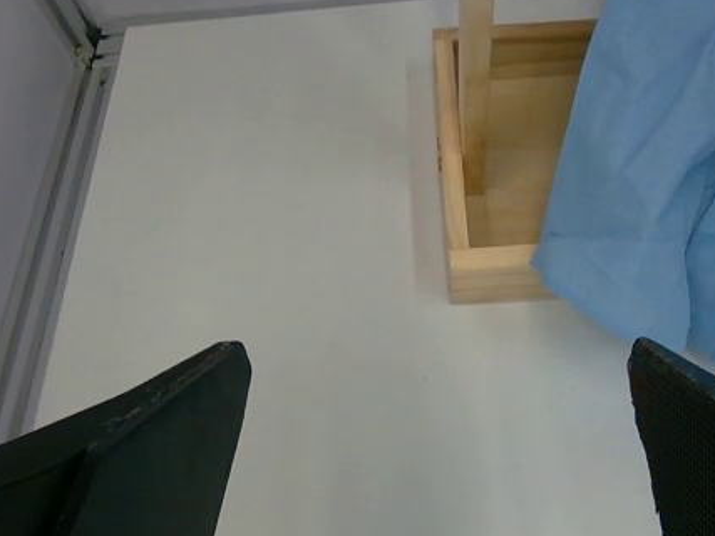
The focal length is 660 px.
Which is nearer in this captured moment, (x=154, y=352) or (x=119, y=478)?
(x=119, y=478)

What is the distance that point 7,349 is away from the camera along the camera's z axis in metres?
0.537

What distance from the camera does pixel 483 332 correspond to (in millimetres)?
453

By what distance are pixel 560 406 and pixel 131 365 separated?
29.9 cm

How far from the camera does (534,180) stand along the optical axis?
1.671 feet

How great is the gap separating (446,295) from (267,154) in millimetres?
205

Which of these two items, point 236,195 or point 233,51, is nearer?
point 236,195

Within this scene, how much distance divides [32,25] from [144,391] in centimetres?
63.9

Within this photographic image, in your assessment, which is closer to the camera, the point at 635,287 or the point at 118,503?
the point at 118,503

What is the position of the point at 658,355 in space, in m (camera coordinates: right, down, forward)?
(0.060, 0.017, 0.124)

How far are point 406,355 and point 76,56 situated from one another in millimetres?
496

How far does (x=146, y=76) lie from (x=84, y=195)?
0.450 feet

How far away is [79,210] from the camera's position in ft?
1.886

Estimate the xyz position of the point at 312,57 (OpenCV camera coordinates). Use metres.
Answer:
(-0.041, -0.198, 0.625)

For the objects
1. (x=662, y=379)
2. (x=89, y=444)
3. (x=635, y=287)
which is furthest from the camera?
(x=635, y=287)

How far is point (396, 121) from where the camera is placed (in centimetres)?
56.7

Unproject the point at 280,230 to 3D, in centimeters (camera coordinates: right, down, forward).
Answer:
(-5.9, -3.0, 52.4)

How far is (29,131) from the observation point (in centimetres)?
62.3

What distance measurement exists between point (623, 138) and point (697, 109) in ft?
0.162

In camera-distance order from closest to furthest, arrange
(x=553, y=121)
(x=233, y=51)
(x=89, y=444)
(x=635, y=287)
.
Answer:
(x=89, y=444) → (x=635, y=287) → (x=553, y=121) → (x=233, y=51)

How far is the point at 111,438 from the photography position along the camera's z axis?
0.095 m

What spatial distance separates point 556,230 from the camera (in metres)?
0.383

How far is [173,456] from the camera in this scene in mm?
113
